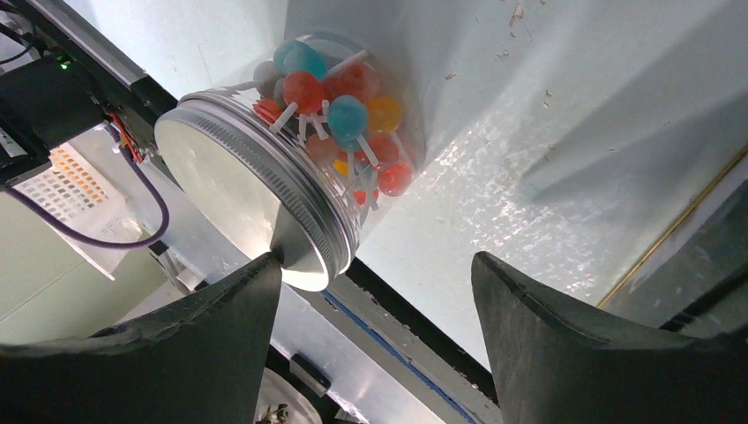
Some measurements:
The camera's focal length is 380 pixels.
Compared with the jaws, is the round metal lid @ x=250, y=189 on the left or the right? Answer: Going by the photo, left.
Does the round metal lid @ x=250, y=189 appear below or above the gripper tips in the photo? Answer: In the photo, the round metal lid @ x=250, y=189 is above the gripper tips.
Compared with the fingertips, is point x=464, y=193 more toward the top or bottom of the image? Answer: Point x=464, y=193 is closer to the top edge than the fingertips.
